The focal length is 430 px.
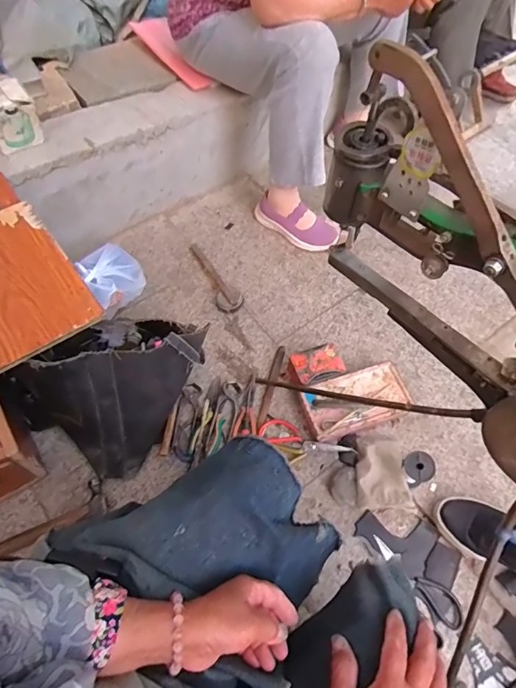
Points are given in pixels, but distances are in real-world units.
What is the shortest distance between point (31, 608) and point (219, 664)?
189 mm

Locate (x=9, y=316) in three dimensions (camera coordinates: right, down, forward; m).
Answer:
(-0.448, -0.050, 0.777)

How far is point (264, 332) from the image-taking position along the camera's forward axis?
1.109m

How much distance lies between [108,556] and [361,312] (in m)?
0.867

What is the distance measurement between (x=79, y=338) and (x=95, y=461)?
0.288 meters

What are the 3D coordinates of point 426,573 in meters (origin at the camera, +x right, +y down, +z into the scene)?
(0.322, 0.439, 0.824)

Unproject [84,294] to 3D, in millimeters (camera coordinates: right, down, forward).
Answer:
(-324, -92, 804)

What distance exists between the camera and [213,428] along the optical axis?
95.1cm

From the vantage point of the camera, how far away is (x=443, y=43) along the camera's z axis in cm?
124.3

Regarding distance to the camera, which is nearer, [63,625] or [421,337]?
[63,625]

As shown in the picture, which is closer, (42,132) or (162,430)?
(162,430)

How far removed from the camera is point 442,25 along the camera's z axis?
1223mm

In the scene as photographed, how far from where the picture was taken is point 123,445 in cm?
86.6

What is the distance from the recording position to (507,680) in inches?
29.10

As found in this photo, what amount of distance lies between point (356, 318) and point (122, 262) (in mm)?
622

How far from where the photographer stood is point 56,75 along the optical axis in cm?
116.4

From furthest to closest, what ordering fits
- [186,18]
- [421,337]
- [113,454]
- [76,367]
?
[186,18] > [113,454] > [76,367] > [421,337]

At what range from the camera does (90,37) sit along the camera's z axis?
1291mm

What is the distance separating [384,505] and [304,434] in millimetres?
217

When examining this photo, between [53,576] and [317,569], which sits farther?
[317,569]

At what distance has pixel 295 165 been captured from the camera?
108.5 centimetres

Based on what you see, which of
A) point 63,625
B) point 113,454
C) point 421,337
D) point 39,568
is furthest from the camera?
point 113,454

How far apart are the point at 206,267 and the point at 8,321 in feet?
1.865
